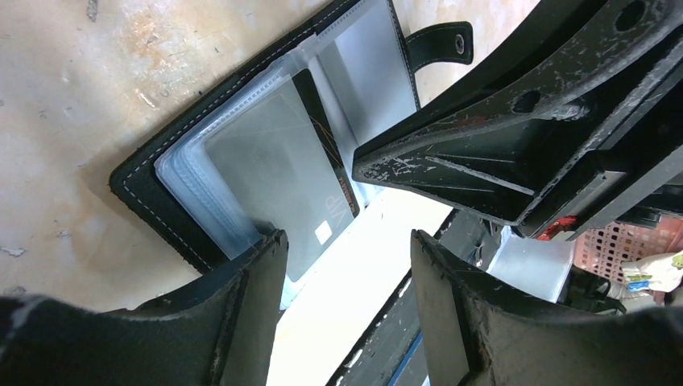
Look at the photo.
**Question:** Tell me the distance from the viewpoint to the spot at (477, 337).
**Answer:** 2.9 inches

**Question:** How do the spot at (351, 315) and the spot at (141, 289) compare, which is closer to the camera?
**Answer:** the spot at (141, 289)

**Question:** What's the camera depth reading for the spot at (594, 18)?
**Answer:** 4.0 inches

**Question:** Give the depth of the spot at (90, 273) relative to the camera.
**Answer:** 4.4 inches

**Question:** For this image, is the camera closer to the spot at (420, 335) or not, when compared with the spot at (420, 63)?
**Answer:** no

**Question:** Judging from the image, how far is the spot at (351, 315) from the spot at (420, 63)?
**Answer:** 6.3 inches

